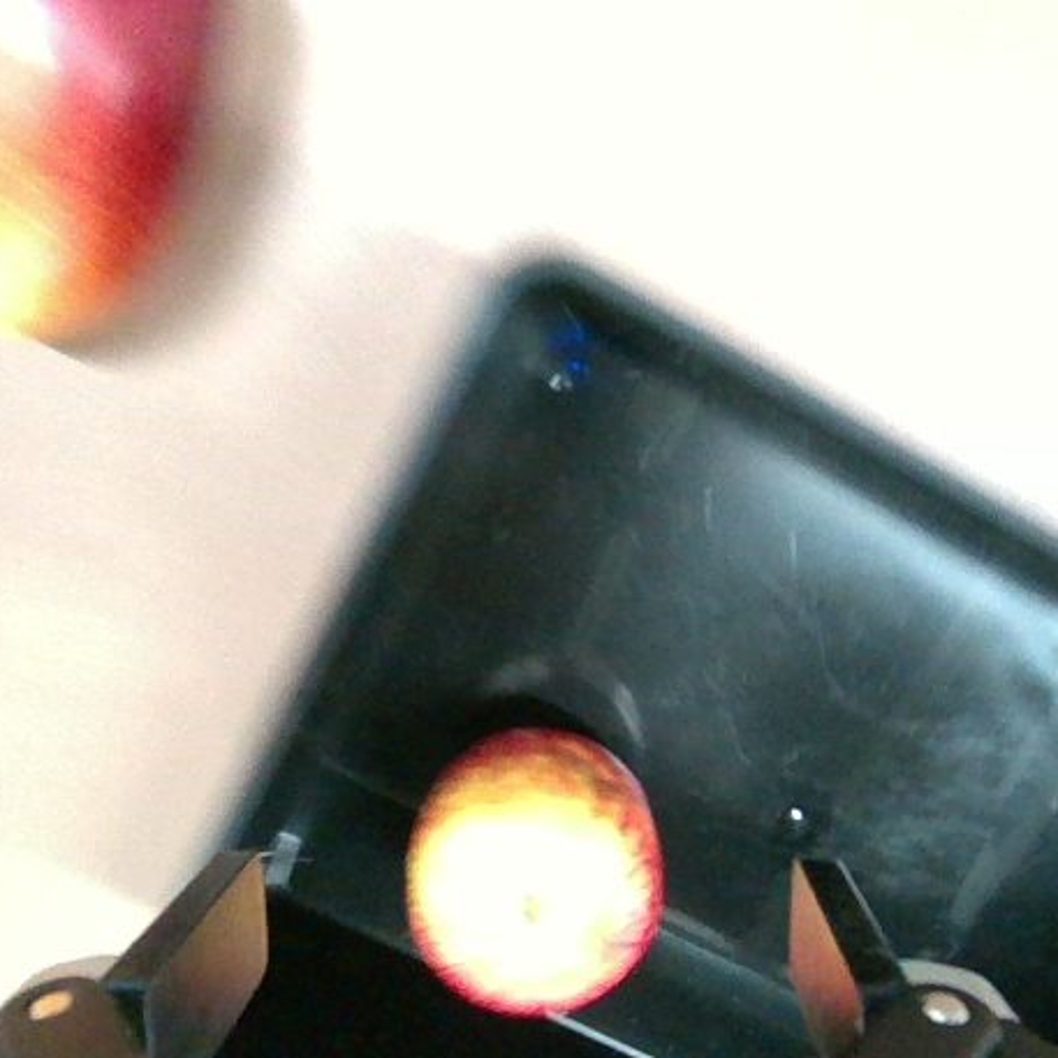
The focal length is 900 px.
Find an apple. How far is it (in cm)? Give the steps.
Pixel: (533, 857)
Edge pixels: (535, 728), (535, 1015)
Size in the image = 1015 − 728 = 287 px
Real size ≈ 7.7 cm
Distance from the camera = focal length × real size ÷ size in the image = 900 × 7.7 ÷ 287 = 24.1 cm
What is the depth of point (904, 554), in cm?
27.6
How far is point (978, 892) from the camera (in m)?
0.305
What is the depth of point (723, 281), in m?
0.257
